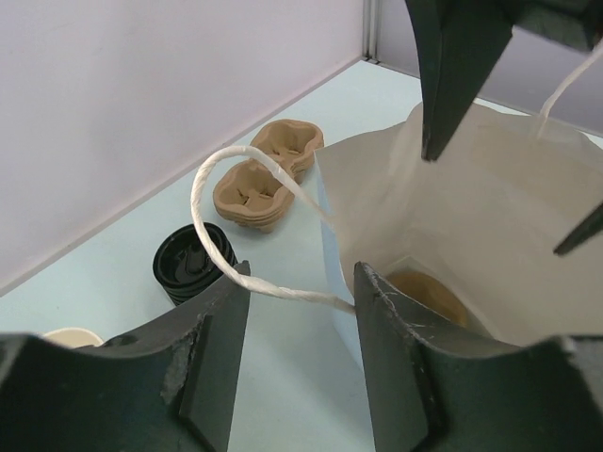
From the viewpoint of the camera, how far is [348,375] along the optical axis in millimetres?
399

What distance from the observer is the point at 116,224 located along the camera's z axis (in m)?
0.582

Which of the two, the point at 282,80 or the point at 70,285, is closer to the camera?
the point at 70,285

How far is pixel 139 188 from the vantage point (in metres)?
0.621

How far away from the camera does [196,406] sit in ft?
0.250

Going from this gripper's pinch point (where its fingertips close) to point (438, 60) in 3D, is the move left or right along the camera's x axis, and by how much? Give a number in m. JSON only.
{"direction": "right", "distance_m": 0.063}

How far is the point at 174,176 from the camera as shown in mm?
648

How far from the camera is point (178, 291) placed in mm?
399

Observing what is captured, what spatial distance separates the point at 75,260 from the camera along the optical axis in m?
0.544

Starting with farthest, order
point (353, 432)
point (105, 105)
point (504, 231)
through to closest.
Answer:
point (105, 105), point (353, 432), point (504, 231)

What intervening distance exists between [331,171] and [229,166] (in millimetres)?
430

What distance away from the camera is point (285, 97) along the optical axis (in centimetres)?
77.2

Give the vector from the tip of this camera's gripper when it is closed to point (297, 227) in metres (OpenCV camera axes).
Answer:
(-0.009, -0.020, 0.392)

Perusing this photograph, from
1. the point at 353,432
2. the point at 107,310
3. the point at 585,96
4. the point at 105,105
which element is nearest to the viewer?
the point at 353,432

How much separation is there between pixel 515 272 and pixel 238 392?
301 mm

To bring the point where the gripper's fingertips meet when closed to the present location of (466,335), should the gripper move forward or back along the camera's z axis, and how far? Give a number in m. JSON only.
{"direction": "back", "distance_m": 0.071}

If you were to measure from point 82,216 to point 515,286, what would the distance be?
591 millimetres

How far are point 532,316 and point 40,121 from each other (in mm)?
598

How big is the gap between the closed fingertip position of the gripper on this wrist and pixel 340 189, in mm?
128

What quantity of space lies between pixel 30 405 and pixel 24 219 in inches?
23.59

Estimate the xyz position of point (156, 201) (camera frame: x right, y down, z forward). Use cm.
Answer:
(-24.5, -4.6, 60.9)

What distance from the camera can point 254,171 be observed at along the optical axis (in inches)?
21.64

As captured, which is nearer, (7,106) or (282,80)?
(7,106)

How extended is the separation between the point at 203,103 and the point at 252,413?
496 mm

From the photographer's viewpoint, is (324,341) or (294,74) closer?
(324,341)

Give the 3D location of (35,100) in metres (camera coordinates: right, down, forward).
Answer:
(-0.335, -0.160, 0.453)

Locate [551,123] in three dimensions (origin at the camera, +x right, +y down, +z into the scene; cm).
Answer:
(16.2, -6.9, 23.9)
